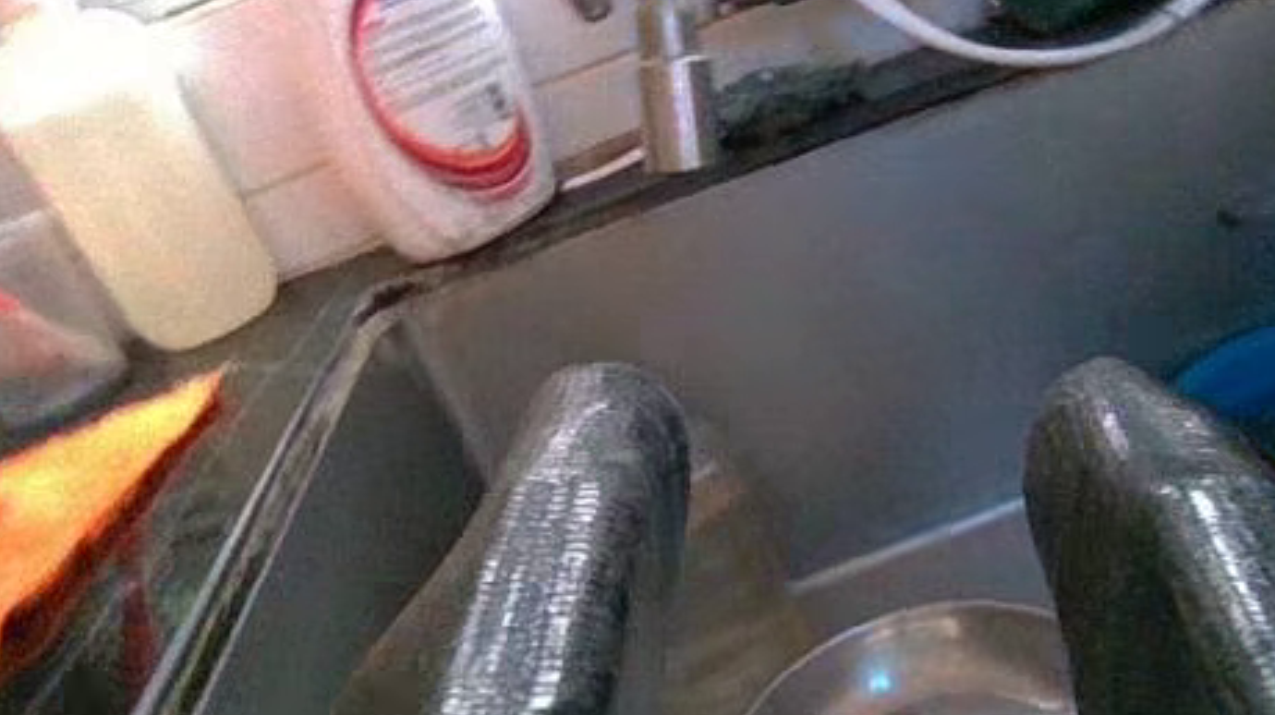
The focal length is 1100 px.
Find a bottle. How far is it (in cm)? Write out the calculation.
Position in the image: (81, 95)
Edges: (12, 150), (162, 50)
Span in the image = sqrt((162 - 12)^2 + (150 - 50)^2) = 180 px
Real span: about 7.2 cm
Depth = focal length * real span / span in the image = 1100 * 7.2 / 180 = 44.0 cm
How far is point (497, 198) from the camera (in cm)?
47.2
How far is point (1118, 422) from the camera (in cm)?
8.5
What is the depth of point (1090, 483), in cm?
8.4
